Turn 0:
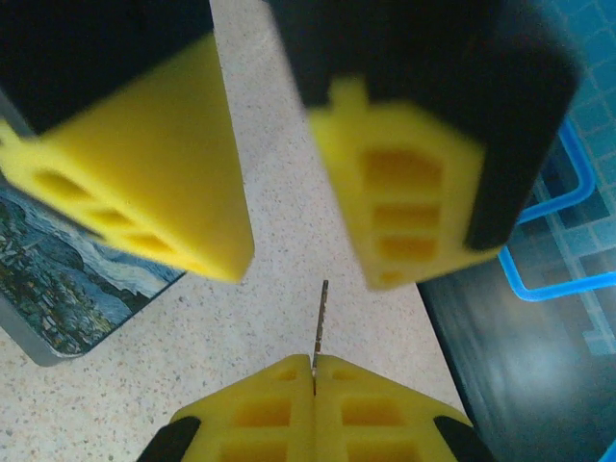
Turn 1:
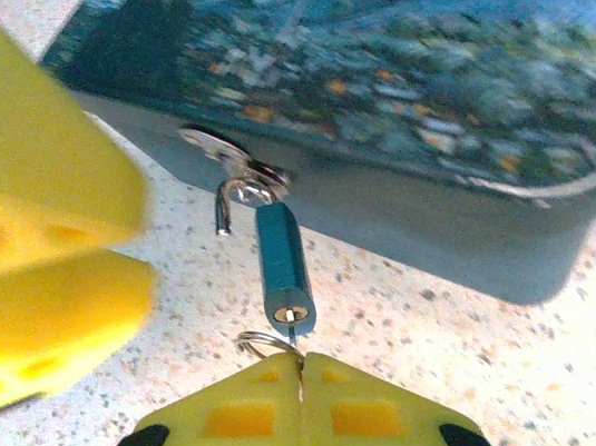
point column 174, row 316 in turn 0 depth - 35 cm
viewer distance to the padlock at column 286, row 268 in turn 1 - 10 cm
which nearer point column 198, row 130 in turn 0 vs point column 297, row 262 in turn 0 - point column 198, row 130 in turn 0
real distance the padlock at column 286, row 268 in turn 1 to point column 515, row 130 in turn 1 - 5 cm
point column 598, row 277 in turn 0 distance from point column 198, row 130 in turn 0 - 60 cm
